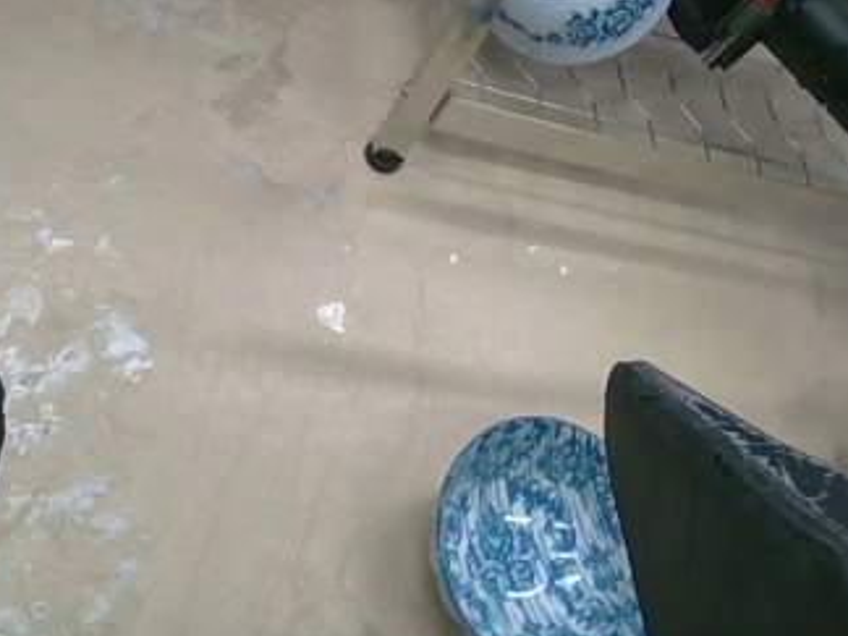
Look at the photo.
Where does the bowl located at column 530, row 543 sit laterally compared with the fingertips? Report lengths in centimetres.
9.4 right
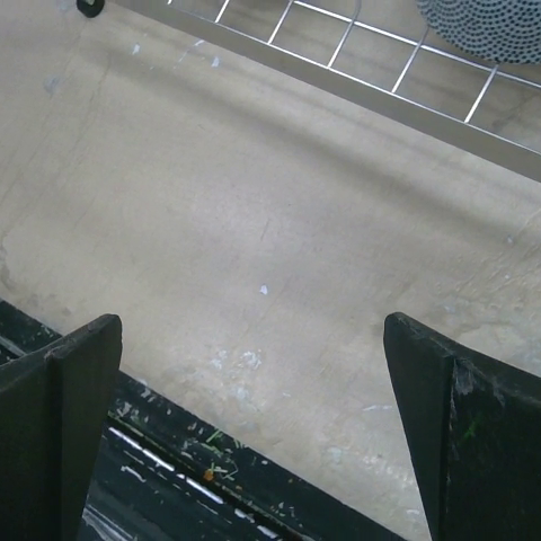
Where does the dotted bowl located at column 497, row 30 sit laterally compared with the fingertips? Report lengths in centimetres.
10.5 right
